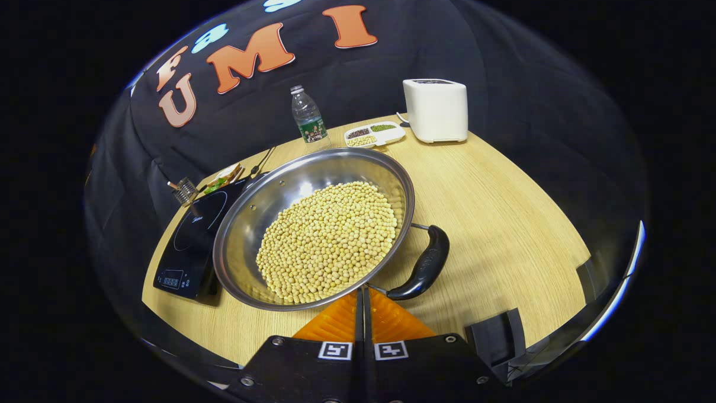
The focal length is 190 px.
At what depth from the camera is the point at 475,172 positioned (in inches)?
10.96

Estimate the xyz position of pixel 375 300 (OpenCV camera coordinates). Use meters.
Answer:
(0.012, 0.078, 0.116)

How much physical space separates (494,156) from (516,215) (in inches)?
7.07

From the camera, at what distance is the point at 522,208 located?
0.637 feet

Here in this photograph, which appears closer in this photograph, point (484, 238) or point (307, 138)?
point (484, 238)

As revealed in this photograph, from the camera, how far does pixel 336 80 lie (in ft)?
1.985

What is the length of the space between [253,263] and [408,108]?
521mm

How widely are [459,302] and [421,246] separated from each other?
8.5 cm

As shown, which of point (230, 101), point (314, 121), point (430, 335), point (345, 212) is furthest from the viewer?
point (230, 101)

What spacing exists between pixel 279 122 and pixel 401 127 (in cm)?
52.8

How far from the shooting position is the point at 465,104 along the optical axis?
301 mm

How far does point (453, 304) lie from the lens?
0.137 m

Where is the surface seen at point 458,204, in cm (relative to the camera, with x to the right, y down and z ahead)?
(13.8, 0.3, 23.7)

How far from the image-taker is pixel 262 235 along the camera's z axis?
0.270 meters

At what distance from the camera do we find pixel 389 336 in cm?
7.3

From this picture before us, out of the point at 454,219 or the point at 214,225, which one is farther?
the point at 214,225

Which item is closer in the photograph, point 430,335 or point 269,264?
point 430,335

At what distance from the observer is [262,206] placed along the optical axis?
29.2 centimetres

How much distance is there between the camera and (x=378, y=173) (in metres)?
0.262

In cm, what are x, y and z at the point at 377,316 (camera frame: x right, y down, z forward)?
(1.2, 8.0, 9.5)

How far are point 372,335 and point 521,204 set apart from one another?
27.3 cm

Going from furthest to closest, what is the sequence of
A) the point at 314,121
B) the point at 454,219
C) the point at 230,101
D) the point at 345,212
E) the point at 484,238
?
1. the point at 230,101
2. the point at 314,121
3. the point at 345,212
4. the point at 454,219
5. the point at 484,238

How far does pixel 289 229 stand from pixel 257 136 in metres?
0.687
